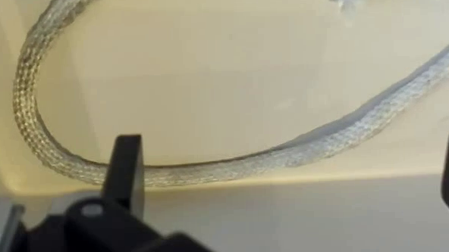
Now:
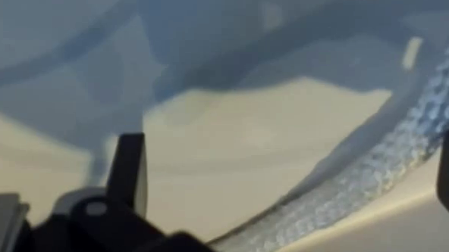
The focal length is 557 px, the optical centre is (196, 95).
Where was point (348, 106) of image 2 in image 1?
[330, 111]
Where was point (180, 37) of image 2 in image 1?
[282, 50]
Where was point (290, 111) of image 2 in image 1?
[304, 103]
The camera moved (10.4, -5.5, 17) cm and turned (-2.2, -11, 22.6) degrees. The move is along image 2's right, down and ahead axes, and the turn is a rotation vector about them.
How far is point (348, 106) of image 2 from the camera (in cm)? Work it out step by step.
In image 1: (330, 111)
Lens distortion: small
With the camera's turn undone = (330, 111) rotated by (2.2, 11, -22.6) degrees = (439, 12)
Disparity in y = 12 − 106 = -94 px
Pixels from centre = 12 − 95 = -83 px
Depth = (focal length × move down − pixels from centre × move ahead) / disparity = (557 × (-5.5) − (-83) × 17) / (-94) = (-3063.5 − (-1411)) / (-94) = -1652.5 / (-94) = 17.6 cm
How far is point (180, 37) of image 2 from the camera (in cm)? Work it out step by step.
In image 1: (282, 50)
Lens distortion: small
With the camera's turn undone = (282, 50) rotated by (2.2, 11, -22.6) degrees = (364, -26)
Disparity in x = 364 − 180 = 184 px
Pixels from centre = 364 − 196 = 168 px
Depth = (focal length × move right − pixels from centre × move ahead) / disparity = (557 × 10.4 − 168 × 17) / 184 = (5792.8 − 2856) / 184 = 2936.8 / 184 = 16.0 cm
